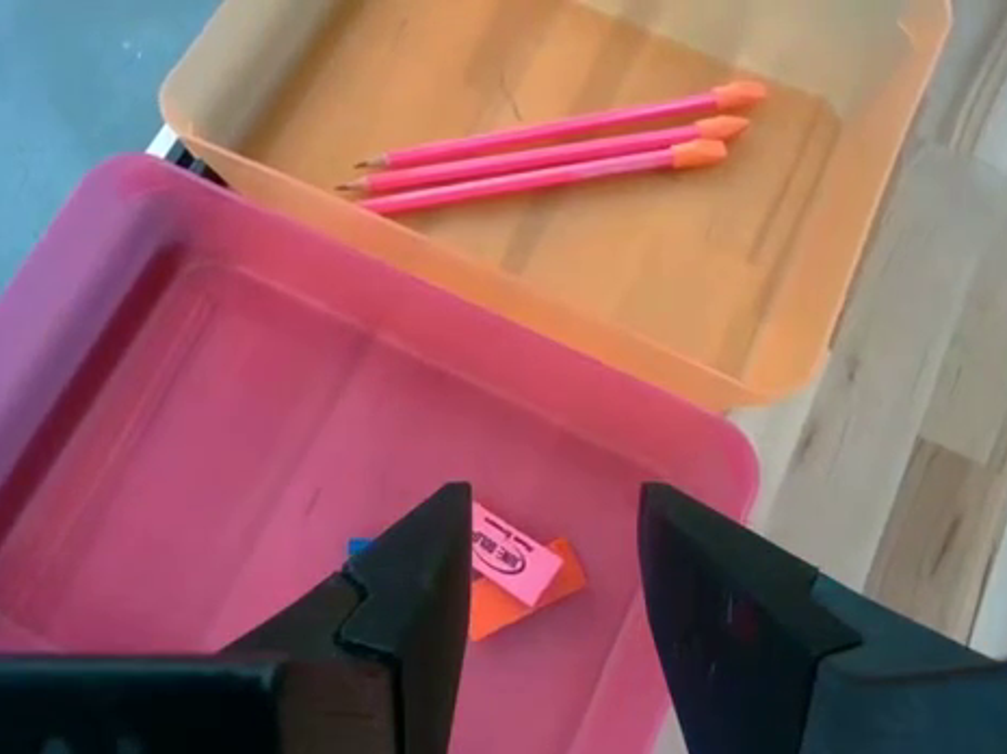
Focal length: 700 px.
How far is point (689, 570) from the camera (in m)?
0.085
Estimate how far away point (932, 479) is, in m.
0.283
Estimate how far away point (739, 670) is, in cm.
7.3
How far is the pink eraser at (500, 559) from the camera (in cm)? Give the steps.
Real size: about 2.1 cm
Edge pixels: (489, 577), (520, 530)
Size in pixels = sqrt((520 - 489)^2 + (577 - 530)^2) = 56 px
Depth = focal length * real size / size in pixels = 700 * 2.1 / 56 = 26.2 cm
